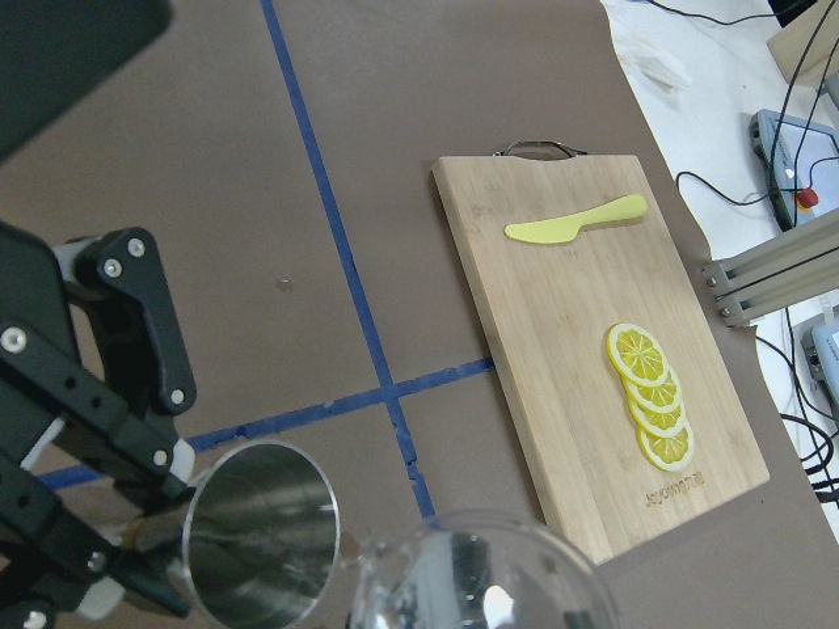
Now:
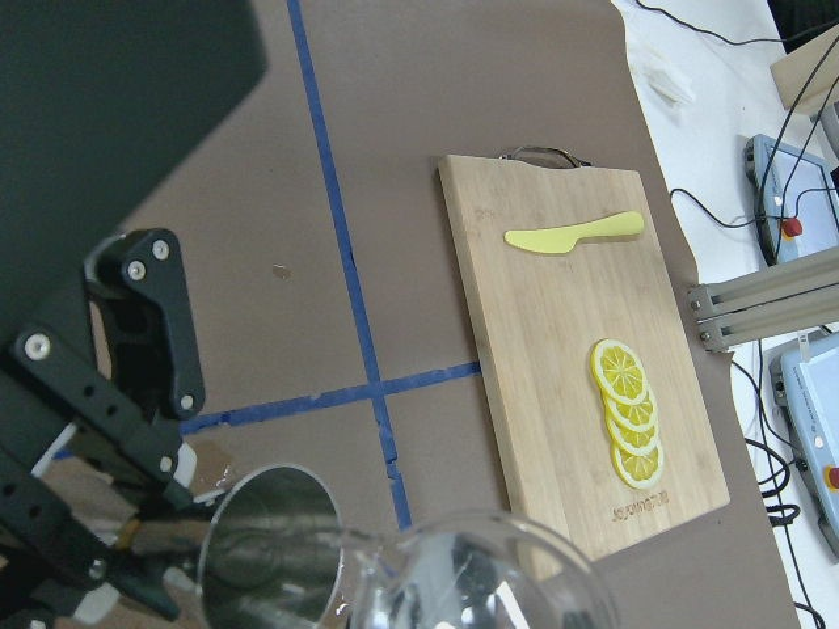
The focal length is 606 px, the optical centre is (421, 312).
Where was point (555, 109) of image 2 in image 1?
[545, 103]
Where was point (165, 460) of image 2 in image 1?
[160, 454]
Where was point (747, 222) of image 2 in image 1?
[760, 197]
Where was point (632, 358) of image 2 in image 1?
[649, 340]
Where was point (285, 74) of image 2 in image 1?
[272, 96]
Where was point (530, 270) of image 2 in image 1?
[534, 262]
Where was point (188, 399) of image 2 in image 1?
[178, 393]
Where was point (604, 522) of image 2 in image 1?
[638, 508]
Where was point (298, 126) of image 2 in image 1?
[289, 144]
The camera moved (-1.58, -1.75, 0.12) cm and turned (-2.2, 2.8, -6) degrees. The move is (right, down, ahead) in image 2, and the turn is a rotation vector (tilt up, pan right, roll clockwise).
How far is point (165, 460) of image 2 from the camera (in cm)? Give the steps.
Match in image 1: (160, 454)
Lens distortion: small
Without the rotation = (160, 454) rotated by (2.2, -2.8, 6) degrees = (114, 403)
Parallax in y = 403 - 460 = -57 px
Pixels from centre = 403 - 312 = 91 px
Depth = (focal length * move down - pixels from centre * move ahead) / parallax = (606 * (-1.75) - 91 * 0.12) / (-57) = (-1060.5 - 10.92) / (-57) = -1071.42 / (-57) = 18.8 cm
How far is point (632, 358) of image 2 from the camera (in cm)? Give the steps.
Match in image 1: (649, 340)
Lens distortion: small
Without the rotation = (649, 340) rotated by (2.2, -2.8, 6) degrees = (613, 338)
Parallax in y = 338 - 358 = -20 px
Pixels from centre = 338 - 312 = 26 px
Depth = (focal length * move down - pixels from centre * move ahead) / parallax = (606 * (-1.75) - 26 * 0.12) / (-20) = (-1060.5 - 3.12) / (-20) = -1063.62 / (-20) = 53.2 cm
